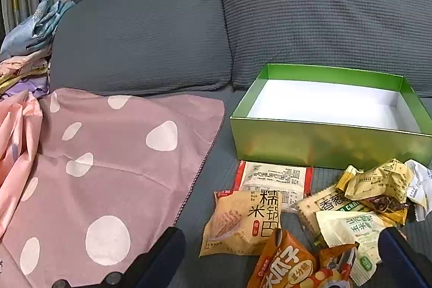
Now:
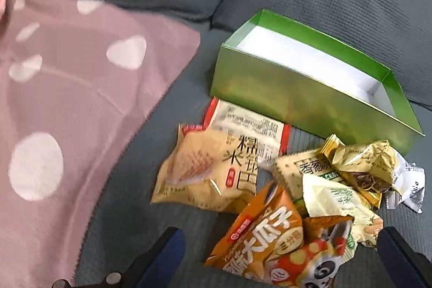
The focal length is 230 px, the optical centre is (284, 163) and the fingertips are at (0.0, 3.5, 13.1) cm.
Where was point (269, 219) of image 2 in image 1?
[280, 257]
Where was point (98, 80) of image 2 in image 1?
[144, 166]
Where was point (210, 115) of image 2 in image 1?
[240, 177]
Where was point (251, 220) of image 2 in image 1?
[269, 259]
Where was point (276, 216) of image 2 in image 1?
[286, 254]
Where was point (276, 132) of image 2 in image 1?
[299, 177]
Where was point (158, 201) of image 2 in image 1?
[204, 254]
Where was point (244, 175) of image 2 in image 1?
[266, 224]
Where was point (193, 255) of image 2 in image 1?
out of view
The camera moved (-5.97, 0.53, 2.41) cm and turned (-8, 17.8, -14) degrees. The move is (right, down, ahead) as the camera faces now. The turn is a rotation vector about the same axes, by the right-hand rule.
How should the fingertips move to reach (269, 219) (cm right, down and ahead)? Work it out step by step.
In image 1: (280, 257)
Lens distortion: small
With the camera's turn undone = (280, 257) rotated by (8, -17.8, 14) degrees = (188, 214)
Disparity in x = 188 - 269 = -81 px
Pixels from centre = 188 - 284 = -96 px
Depth = (focal length * move right - pixels from centre * move ahead) / disparity = (230 * (-5.97) - (-96) * 2.41) / (-81) = (-1373.1 - (-231.36)) / (-81) = -1141.74 / (-81) = 14.1 cm
Right of the camera = (x - centre x) * depth / focal length = (269 - 284) * 14.1 / 230 = -0.9 cm
Down from the camera = (y - centre y) * depth / focal length = (219 - 163) * 14.1 / 230 = 3.4 cm
From the fingertips = (right, down, depth) - fingertips = (-0.9, 3.4, 14.1) - (0.0, 3.5, 13.1) = (-0.9, -0.1, 1.0) cm
Would the fingertips close on that exact spot? maybe
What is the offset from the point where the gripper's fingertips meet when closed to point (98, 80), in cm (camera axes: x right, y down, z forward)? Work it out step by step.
In image 1: (144, 166)
Lens distortion: too large to triangulate
Depth: about 19.4 cm
Right of the camera: about -22.2 cm
Down from the camera: about -9.9 cm
From the fingertips = (right, down, depth) - fingertips = (-22.2, -9.9, 19.4) - (0.0, 3.5, 13.1) = (-22.2, -13.4, 6.3) cm
Would the fingertips close on that exact spot? no
